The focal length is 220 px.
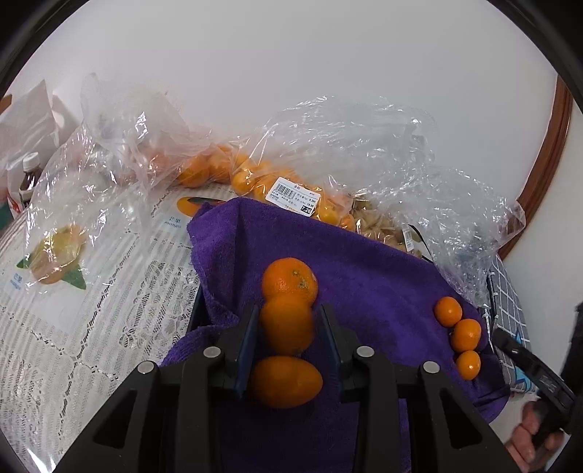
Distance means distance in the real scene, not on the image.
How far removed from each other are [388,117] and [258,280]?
24.1cm

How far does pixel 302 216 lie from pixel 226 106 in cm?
22.6

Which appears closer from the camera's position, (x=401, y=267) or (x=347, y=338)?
(x=347, y=338)

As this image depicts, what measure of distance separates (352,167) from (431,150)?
0.537ft

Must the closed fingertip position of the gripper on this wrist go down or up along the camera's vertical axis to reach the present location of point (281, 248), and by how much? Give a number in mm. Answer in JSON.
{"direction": "up", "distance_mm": 38}

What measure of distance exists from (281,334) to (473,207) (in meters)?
0.309

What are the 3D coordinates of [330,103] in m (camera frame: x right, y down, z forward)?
(0.056, -0.193, 0.239)

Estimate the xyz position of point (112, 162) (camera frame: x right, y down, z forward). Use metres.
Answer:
(-0.157, -0.081, 0.143)

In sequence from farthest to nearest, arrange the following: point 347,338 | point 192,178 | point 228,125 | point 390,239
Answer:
1. point 228,125
2. point 390,239
3. point 192,178
4. point 347,338

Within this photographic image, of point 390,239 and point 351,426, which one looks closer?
point 351,426

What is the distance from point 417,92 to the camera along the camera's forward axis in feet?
0.847

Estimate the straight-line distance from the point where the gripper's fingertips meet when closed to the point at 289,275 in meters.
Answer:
0.028

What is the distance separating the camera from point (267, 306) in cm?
12.4

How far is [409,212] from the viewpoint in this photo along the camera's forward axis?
27.8cm

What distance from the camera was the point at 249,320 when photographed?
100mm

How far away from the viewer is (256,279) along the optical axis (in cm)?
17.6

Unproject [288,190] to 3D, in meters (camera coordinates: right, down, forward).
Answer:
(0.001, -0.075, 0.263)

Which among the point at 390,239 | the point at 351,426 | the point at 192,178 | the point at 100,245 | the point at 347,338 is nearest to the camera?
the point at 347,338

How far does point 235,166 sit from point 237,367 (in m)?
0.250

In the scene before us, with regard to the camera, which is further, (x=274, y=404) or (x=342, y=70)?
(x=342, y=70)

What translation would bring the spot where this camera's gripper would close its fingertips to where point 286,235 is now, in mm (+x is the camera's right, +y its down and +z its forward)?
(-1, -51, 74)

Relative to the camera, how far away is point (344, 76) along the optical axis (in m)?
0.253

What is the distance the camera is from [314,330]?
126 mm

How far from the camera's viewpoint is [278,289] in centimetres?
14.7

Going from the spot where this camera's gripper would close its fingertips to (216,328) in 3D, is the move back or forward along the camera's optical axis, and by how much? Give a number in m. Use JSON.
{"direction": "back", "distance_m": 0.025}

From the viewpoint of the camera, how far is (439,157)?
33.4 centimetres

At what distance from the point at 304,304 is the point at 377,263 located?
14.2cm
